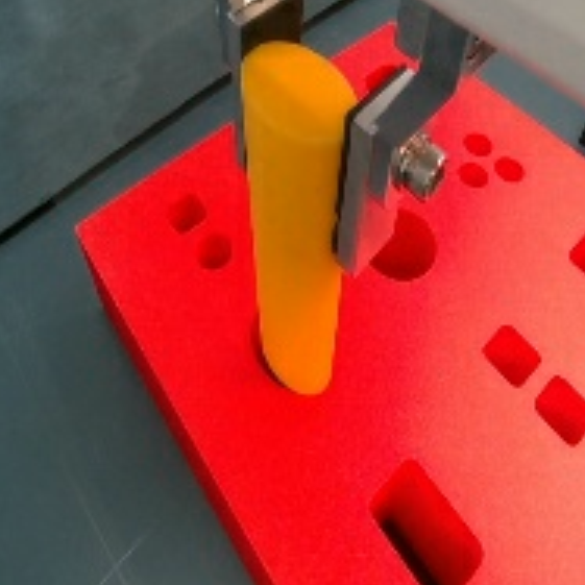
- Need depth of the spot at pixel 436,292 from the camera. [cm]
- I'd estimate 22.1 cm.
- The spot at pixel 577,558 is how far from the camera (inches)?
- The spot at pixel 577,558 sits about 6.6 in away.
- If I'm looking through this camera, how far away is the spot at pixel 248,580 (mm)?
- The spot at pixel 248,580 sits about 210 mm away.
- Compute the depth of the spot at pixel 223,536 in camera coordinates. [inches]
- About 8.6 in.
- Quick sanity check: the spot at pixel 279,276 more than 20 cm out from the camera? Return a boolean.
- false
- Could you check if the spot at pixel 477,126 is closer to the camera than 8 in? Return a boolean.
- false
